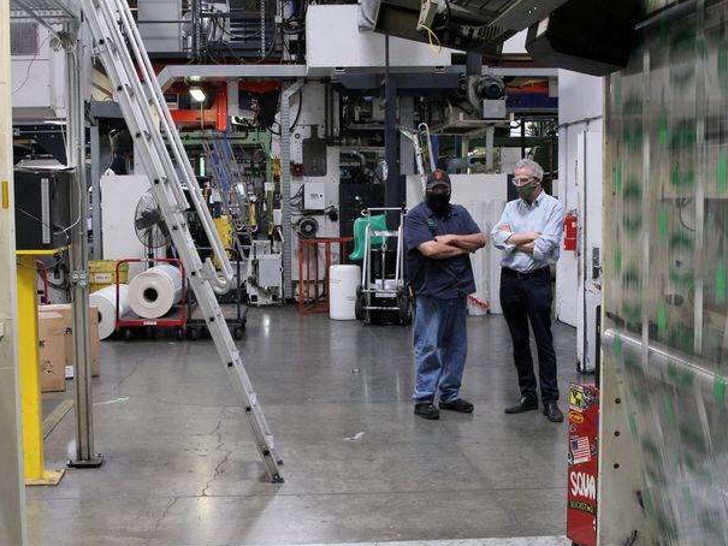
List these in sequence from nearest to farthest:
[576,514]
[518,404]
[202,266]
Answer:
[576,514], [202,266], [518,404]

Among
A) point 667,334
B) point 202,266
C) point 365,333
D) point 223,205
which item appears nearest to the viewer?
point 667,334

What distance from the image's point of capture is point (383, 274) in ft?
32.0

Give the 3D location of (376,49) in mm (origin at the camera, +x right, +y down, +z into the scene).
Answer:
(148, -2790, 10214)

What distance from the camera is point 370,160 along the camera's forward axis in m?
12.7

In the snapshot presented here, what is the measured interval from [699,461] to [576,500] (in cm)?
119

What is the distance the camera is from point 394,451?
4.77 meters

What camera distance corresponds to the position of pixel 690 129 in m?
2.11

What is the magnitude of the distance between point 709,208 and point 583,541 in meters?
1.66

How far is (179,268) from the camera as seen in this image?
9.55 metres

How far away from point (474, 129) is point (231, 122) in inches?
151

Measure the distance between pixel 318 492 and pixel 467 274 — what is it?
1.98 m

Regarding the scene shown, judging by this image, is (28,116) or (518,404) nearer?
(518,404)

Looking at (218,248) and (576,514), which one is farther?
(218,248)

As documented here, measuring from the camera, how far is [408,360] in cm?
747

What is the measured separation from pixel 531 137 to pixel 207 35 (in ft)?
22.1

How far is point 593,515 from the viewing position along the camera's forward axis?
311 centimetres

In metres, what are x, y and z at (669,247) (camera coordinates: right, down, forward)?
(0.82, -0.07, 2.25)

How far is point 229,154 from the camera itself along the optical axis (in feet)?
41.5

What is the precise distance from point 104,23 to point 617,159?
2.54 meters

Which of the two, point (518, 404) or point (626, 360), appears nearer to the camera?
point (626, 360)

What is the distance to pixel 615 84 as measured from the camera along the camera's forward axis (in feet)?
8.50

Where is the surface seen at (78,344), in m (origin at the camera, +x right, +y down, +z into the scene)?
(-1.54, 0.39, 4.34)
